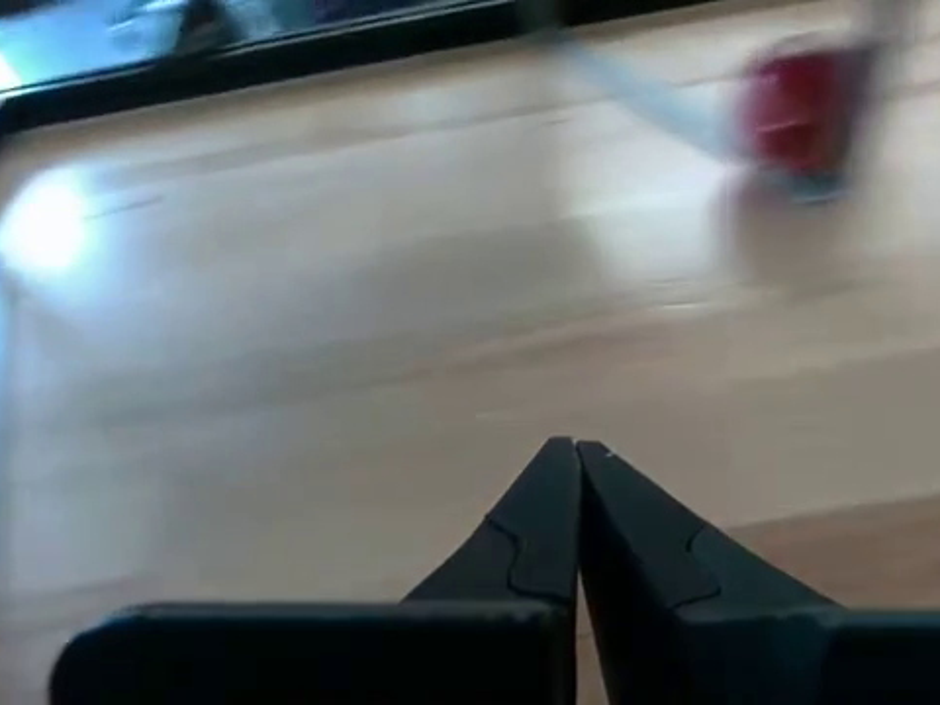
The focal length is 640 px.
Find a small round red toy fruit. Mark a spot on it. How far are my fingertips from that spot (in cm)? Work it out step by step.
Where the fingertips would meet: pixel (570, 468), depth ≈ 11.0 cm
Small round red toy fruit: pixel (792, 110), depth ≈ 21.3 cm
Forward = object depth - fingertip depth = 21.3 - 11.0 = 10.3 cm
Right of the fingertips ≈ 8.5 cm
Down from the fingertips ≈ -10.3 cm
Distance = √(forward² + right² + down²) = √(10.3² + 8.5² + (-10.3)²) = 16.9 cm
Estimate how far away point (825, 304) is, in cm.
19.9
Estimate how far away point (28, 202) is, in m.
0.31
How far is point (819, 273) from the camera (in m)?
0.21
